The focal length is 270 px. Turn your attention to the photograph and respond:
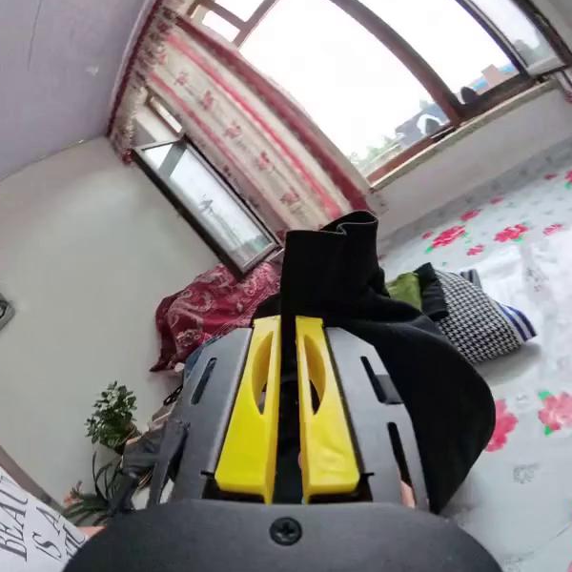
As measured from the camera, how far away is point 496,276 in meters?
0.767

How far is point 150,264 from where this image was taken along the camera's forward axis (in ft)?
7.787

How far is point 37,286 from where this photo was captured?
1.653 meters

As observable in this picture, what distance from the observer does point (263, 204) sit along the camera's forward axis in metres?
2.166

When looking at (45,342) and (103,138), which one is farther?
(103,138)

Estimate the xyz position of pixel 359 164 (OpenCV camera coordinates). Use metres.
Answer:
(0.570, -0.946, 1.947)

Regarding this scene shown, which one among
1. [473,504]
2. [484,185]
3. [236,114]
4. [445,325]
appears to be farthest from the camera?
[236,114]

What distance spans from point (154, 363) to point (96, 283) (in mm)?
882

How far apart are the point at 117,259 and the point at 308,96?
212.4cm

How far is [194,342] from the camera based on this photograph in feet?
6.137

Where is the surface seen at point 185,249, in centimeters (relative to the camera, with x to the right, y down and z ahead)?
(-103.2, -39.7, 265.6)

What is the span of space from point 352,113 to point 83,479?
3.405 metres

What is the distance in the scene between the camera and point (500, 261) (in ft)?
2.649

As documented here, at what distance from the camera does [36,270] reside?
1684mm

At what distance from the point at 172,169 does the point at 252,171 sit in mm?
989

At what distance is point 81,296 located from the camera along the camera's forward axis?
1870 mm

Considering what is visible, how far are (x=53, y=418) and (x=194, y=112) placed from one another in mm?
2707

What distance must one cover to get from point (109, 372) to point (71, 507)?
1143 mm

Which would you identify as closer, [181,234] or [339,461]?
[339,461]

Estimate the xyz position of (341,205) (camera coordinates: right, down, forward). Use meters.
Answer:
(0.408, -0.593, 1.917)

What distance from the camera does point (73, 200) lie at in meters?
2.095

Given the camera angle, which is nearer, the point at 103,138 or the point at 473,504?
the point at 473,504

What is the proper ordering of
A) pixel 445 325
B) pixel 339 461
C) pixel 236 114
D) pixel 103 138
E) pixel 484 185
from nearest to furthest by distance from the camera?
pixel 339 461 < pixel 445 325 < pixel 484 185 < pixel 236 114 < pixel 103 138
